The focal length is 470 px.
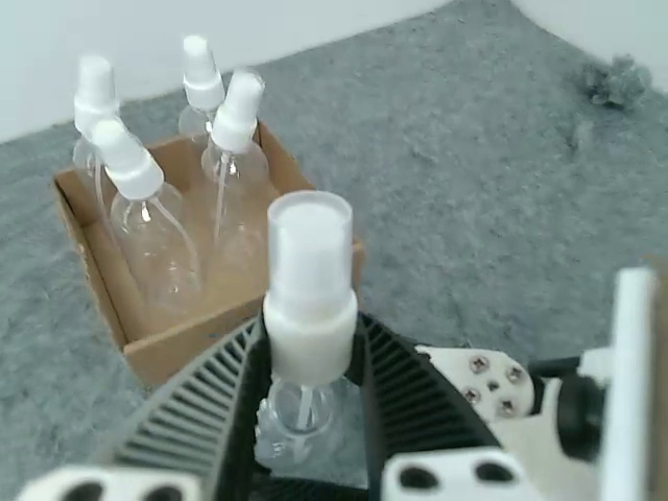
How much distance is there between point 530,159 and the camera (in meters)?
0.46

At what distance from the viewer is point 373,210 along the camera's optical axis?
1.314ft

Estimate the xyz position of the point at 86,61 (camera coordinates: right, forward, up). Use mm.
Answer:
(-128, 245, 99)

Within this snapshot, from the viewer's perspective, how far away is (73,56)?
40.5 cm

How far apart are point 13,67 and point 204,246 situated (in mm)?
218

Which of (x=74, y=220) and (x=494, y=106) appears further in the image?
(x=494, y=106)

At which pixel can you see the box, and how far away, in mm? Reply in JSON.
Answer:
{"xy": [179, 338], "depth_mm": 262}

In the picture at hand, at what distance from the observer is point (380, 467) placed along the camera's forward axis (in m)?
0.08

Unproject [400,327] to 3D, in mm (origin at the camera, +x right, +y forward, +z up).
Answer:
(48, 330, -52)

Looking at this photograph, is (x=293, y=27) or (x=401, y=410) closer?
(x=401, y=410)

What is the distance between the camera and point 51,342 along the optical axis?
30.3 centimetres

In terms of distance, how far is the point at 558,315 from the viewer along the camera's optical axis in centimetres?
34.7

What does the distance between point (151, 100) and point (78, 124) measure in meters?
0.23

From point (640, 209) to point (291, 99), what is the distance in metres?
0.35

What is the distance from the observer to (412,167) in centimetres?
44.0

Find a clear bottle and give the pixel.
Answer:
(294,419)

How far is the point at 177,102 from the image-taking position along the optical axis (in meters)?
0.47

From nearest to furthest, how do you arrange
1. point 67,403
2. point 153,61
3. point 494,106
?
point 67,403
point 153,61
point 494,106

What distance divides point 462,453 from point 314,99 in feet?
1.52
